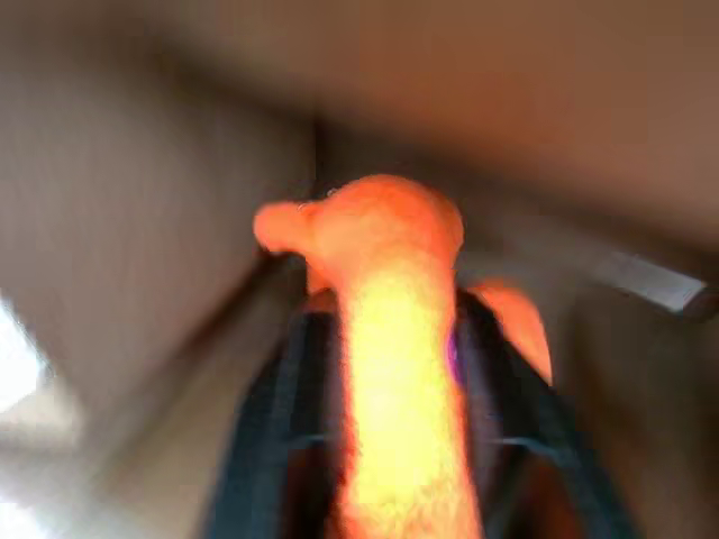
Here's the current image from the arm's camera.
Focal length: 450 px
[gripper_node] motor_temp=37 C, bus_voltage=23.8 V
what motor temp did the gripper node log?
37 C

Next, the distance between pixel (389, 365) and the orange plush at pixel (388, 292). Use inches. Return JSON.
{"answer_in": 0.5}

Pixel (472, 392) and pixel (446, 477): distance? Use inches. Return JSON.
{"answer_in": 0.5}

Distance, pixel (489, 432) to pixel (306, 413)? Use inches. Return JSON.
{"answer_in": 1.0}

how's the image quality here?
It's blurry, especially in the background, and the middle of the orange object is overexposed to yellow.

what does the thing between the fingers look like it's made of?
It looks like soft, fuzzy fabric, like a plush toy.

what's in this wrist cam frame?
A bright orange, soft-looking object with rounded bumps sits between dark gripper fingers, with blurry brown panels behind it.

